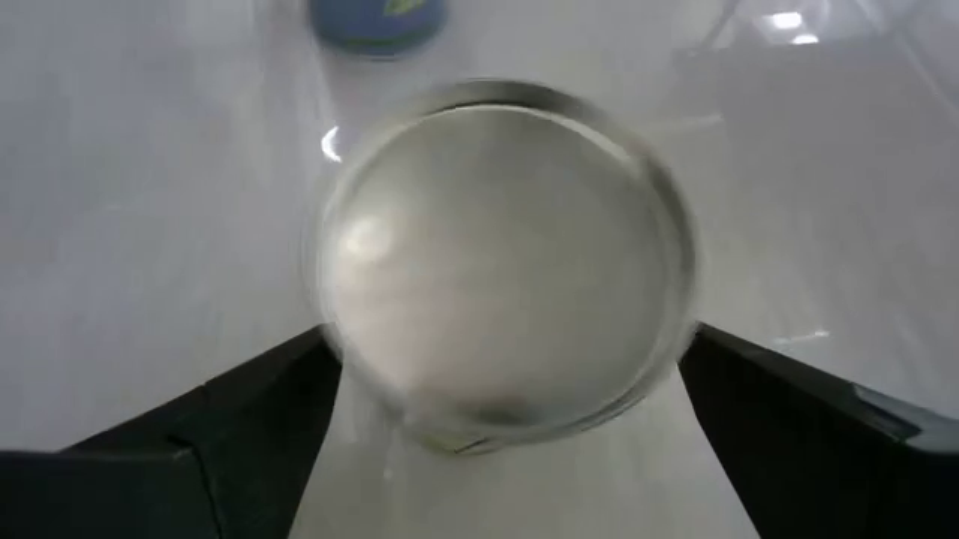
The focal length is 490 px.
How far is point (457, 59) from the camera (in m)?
0.229
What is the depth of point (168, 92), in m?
0.211
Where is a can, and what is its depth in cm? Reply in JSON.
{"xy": [370, 27], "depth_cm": 20.3}
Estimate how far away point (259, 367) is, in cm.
8.1
